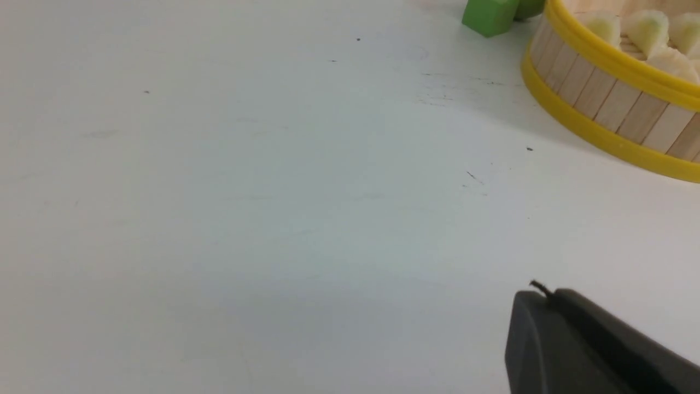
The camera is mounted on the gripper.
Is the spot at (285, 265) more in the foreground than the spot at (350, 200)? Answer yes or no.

yes

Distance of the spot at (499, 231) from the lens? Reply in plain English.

28.9 centimetres or so.

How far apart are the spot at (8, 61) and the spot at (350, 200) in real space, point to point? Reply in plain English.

Around 25.1 centimetres.

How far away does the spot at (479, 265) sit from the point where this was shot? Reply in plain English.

26.8 centimetres or so.

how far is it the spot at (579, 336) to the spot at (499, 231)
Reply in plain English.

Just about 19.8 centimetres.

